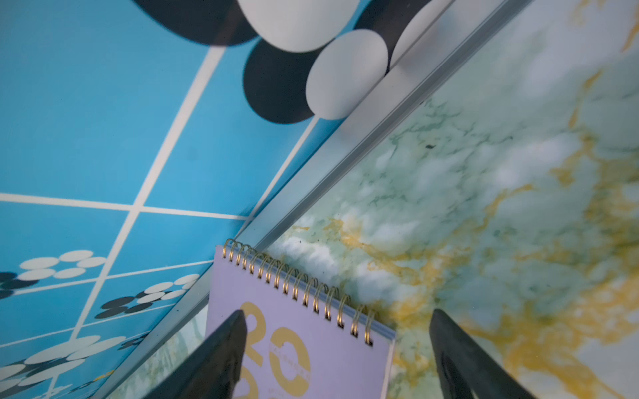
Would you say the spiral binding is left or right of the gripper? left
How much does the wrist need to advance for the fingertips to be even with the spiral binding (cm)? Round it. 7
